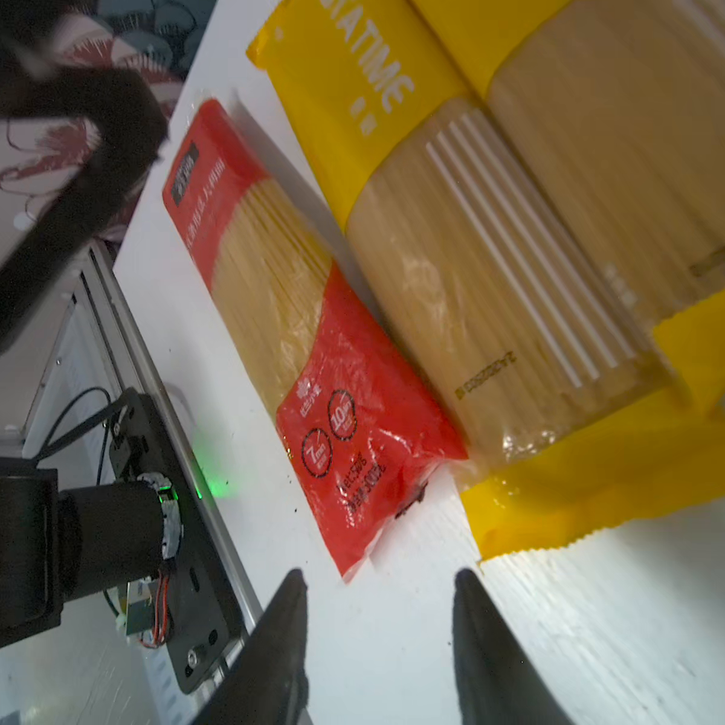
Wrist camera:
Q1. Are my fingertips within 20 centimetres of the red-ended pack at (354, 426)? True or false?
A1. true

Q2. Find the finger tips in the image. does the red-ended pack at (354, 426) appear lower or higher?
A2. higher

